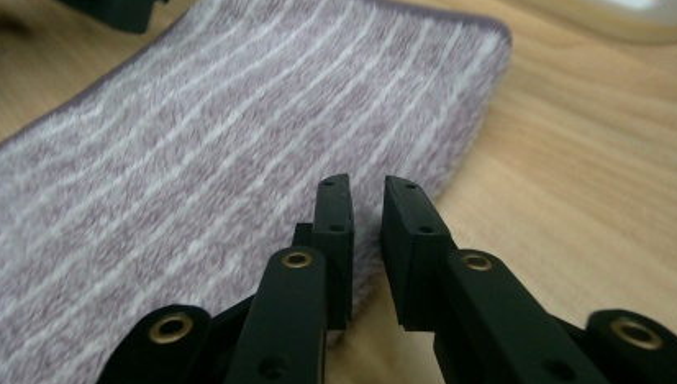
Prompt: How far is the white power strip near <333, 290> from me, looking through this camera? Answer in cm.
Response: Not in view

